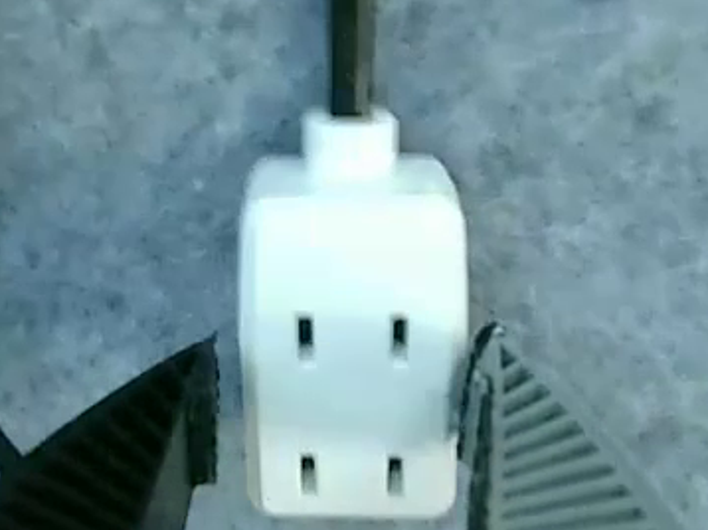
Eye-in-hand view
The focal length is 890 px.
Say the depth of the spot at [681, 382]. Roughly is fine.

16 cm

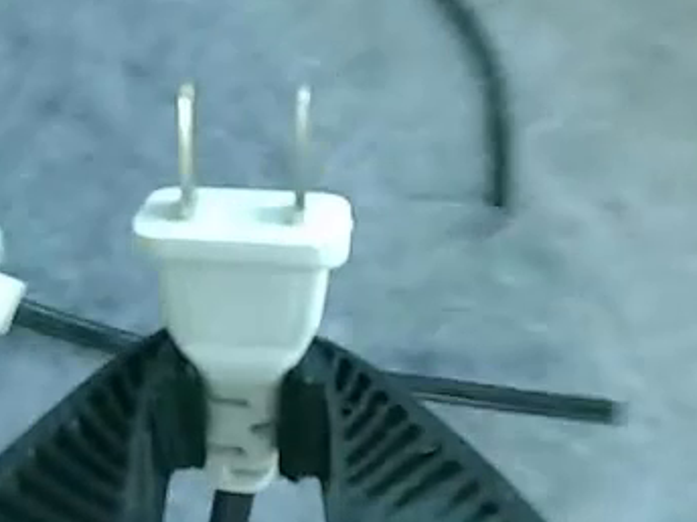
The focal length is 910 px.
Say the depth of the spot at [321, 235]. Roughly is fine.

10 cm

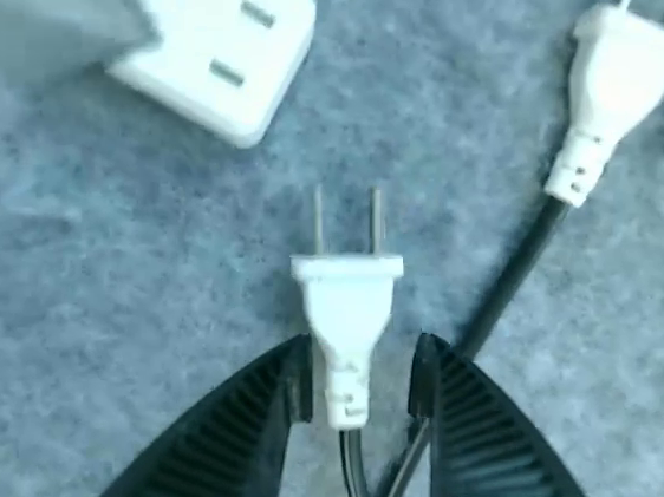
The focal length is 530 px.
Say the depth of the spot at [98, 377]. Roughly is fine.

13 cm

